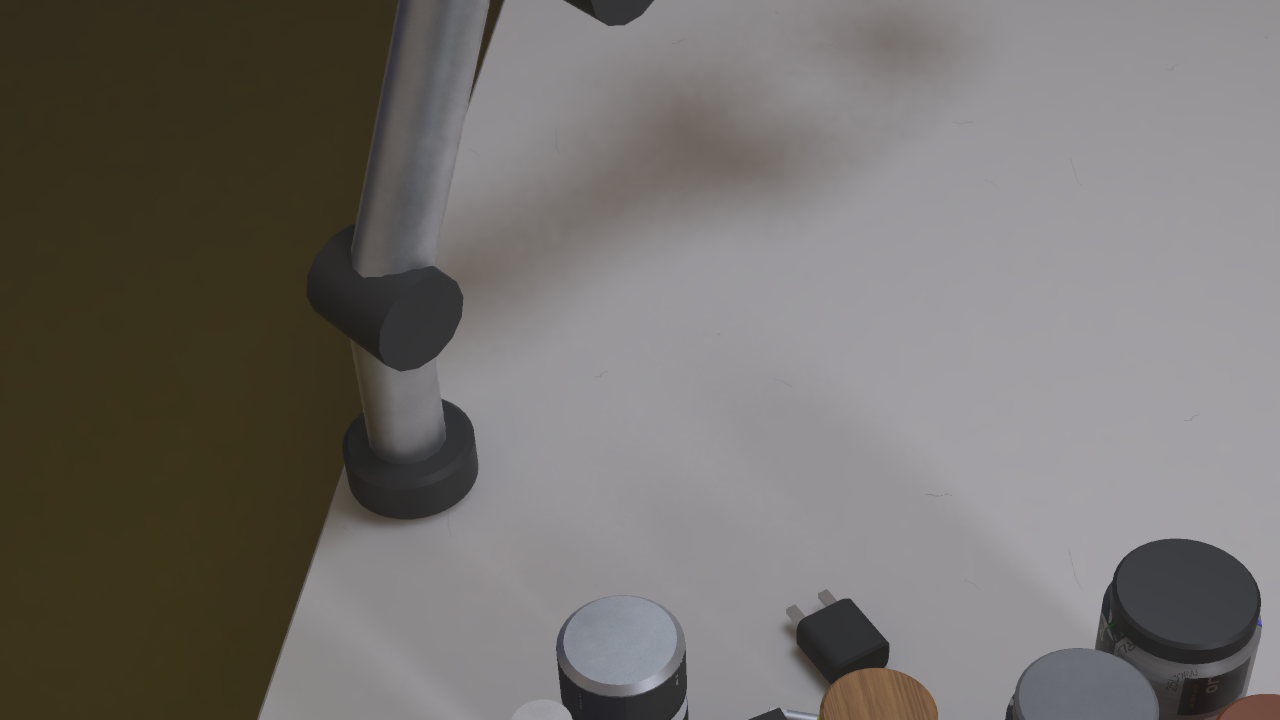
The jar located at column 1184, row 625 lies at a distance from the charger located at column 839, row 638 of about 23 centimeters.
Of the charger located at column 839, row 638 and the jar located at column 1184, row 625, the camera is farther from the charger.
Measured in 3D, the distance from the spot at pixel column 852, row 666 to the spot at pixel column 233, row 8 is 215 centimeters.
